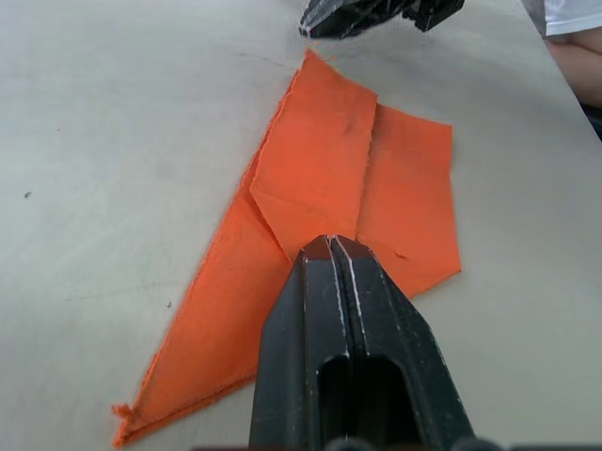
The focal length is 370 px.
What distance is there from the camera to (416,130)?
6.48 inches

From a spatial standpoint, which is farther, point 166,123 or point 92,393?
point 166,123

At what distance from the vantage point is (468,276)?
0.389 feet

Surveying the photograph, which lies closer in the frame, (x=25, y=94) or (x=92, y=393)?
(x=92, y=393)

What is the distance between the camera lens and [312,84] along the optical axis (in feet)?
0.524

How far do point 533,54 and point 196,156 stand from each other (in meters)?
0.277

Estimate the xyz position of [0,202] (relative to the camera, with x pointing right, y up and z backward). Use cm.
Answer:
(-8.1, 0.6, -9.9)

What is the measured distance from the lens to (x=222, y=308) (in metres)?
0.093

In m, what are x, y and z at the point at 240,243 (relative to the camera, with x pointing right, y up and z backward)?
(-0.017, -0.005, -0.106)

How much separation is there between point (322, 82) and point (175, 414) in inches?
5.44

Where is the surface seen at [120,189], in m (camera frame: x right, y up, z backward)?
(-0.054, 0.011, -0.111)

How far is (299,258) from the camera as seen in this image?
0.257ft

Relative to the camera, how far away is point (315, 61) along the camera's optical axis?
0.555 feet

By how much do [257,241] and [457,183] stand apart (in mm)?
87

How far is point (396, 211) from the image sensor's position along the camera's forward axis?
12.6cm

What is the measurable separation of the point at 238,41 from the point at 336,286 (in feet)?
0.490

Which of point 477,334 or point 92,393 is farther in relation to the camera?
point 477,334

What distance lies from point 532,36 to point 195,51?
0.281 meters

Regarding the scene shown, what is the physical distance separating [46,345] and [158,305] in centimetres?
2.5

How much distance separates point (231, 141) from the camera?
129 mm

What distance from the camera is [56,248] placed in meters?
0.095
